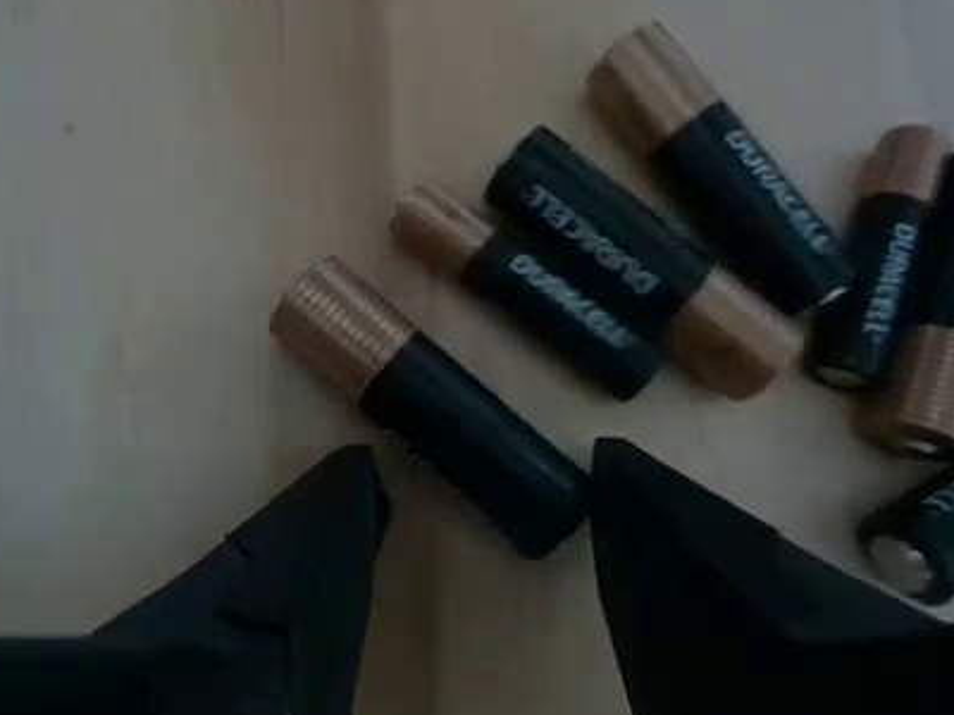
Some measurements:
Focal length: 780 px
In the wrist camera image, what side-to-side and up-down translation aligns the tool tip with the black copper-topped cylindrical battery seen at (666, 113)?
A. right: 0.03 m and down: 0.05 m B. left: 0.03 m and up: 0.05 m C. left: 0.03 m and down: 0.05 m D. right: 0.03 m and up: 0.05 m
D.
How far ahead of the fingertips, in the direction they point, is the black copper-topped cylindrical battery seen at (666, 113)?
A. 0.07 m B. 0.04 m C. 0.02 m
C.
